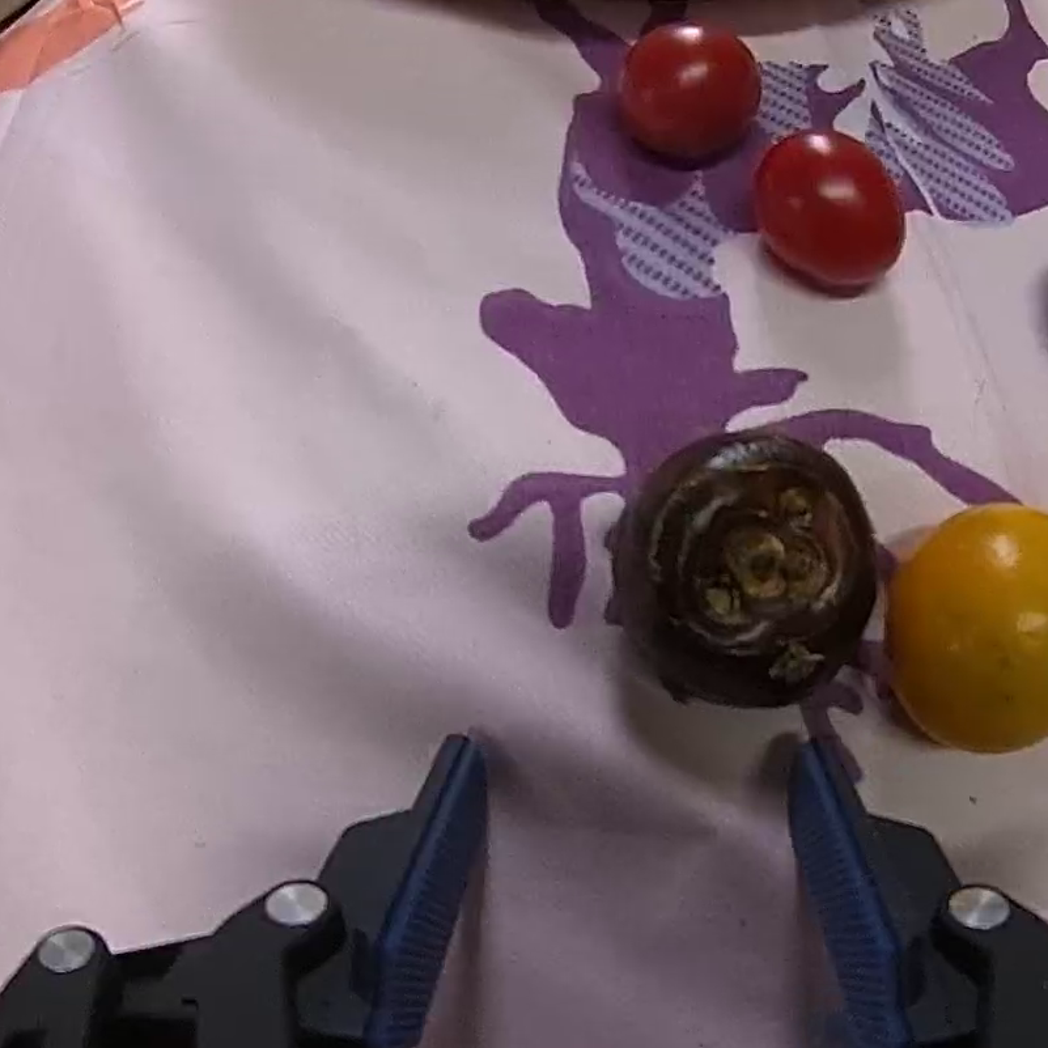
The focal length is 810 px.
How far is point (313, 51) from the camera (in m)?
0.172
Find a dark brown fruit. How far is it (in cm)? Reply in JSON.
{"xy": [747, 541], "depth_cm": 11.8}
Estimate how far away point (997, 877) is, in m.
0.121
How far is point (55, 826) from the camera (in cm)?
11.7
